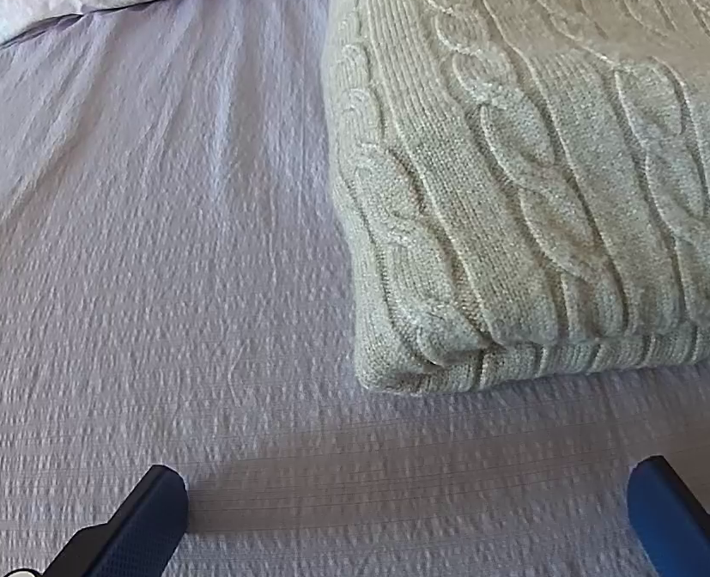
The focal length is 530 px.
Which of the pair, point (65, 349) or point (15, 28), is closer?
point (65, 349)

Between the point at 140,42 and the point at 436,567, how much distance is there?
10.53 inches

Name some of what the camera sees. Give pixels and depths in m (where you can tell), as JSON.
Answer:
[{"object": "lilac bed sheet", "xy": [67, 276], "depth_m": 0.153}, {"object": "beige cable-knit sweater", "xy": [625, 156]}]

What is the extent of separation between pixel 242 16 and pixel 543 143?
0.655 feet

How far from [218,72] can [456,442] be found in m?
0.176

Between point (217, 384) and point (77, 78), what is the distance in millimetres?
193

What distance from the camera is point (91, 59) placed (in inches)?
9.23

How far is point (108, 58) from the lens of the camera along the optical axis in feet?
0.761

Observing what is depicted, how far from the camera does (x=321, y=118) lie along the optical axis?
0.178m

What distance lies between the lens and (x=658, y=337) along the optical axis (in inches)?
4.27

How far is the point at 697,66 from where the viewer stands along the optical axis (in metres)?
0.097

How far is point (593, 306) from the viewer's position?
0.306 feet

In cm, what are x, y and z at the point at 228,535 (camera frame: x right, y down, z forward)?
(-2.9, 5.4, 10.7)

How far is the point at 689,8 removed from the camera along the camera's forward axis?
4.97 inches

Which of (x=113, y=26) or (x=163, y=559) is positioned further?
(x=113, y=26)

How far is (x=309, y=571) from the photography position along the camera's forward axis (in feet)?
0.332

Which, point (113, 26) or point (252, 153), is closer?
point (252, 153)

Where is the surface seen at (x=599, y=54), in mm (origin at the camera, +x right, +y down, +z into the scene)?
(52, -52, 99)
